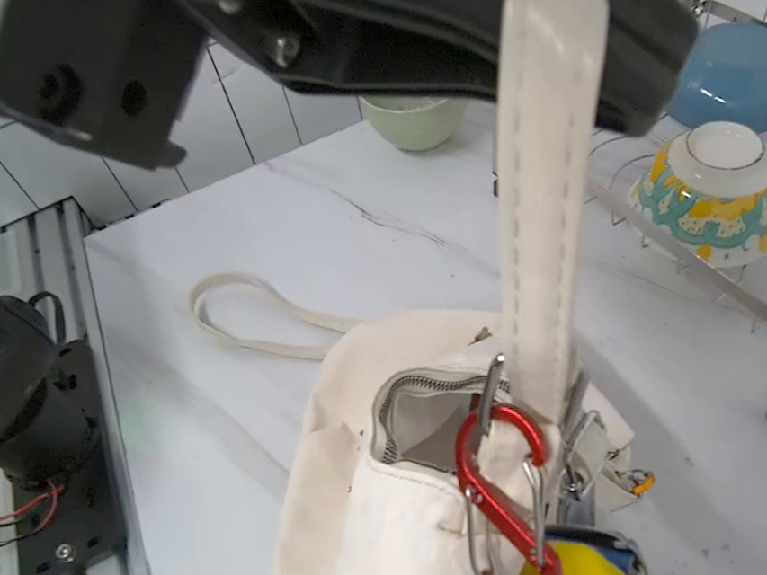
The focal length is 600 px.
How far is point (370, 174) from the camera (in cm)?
62.4
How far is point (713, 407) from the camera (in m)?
0.441
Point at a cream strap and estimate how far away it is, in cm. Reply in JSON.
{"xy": [555, 11], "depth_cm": 7.5}
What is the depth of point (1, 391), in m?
0.376
